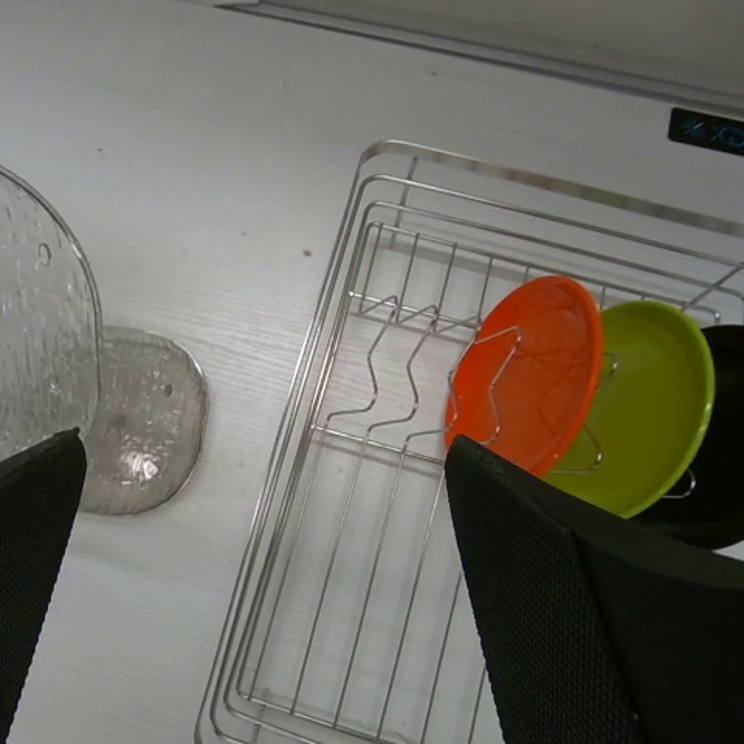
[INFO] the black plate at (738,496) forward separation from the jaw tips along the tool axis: 8.6 centimetres
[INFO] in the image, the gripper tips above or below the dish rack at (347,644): above
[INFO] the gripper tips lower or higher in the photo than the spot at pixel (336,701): higher
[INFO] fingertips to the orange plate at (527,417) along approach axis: 13.8 centimetres
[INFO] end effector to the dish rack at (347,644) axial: 4.8 centimetres
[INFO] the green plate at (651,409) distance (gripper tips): 30.6 centimetres
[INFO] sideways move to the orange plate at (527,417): 15.3 centimetres right
